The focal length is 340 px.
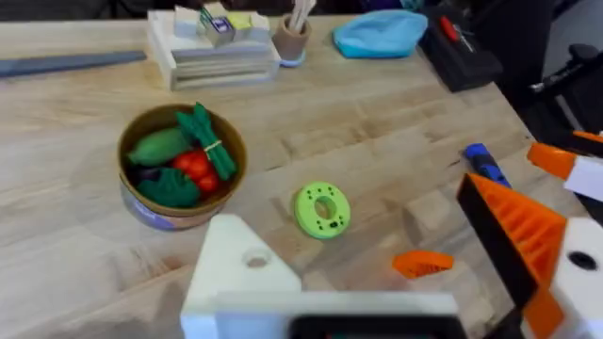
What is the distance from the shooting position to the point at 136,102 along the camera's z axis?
494mm

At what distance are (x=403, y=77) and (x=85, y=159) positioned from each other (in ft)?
2.116

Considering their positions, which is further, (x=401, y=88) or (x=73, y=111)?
(x=401, y=88)

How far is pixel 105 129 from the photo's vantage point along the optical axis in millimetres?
459

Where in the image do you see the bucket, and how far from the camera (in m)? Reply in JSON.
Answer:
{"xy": [180, 164], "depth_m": 0.417}

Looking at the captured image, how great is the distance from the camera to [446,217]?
25.11 inches

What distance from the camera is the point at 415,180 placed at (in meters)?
0.649

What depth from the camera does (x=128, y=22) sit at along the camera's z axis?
55.1 centimetres

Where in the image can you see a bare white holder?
(240, 274)

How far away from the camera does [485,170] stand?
0.698 meters

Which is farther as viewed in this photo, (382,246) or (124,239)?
(382,246)

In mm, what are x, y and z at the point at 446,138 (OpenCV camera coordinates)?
(318, -74, 741)

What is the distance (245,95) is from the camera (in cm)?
57.7

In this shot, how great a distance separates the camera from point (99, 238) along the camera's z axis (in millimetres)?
399

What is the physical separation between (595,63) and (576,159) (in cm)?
155.0

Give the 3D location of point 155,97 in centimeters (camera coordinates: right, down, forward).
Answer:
(-21.2, -11.2, 51.0)

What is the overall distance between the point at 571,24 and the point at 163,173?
263.2 centimetres

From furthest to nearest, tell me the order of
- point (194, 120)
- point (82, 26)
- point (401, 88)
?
point (401, 88), point (82, 26), point (194, 120)

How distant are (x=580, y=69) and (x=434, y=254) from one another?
1561 mm
